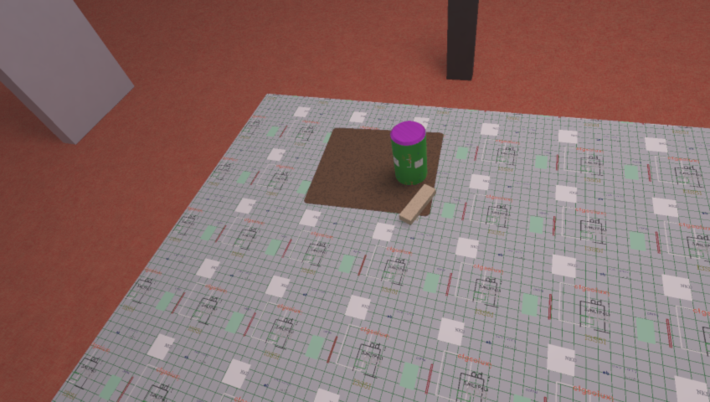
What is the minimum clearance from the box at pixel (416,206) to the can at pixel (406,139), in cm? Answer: 1.4
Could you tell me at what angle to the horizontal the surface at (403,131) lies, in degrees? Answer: 0
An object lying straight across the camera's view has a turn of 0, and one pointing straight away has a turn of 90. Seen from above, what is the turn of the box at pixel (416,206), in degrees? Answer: 52
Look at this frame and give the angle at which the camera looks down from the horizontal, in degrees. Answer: 51
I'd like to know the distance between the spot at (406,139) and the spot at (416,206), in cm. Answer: 13.0
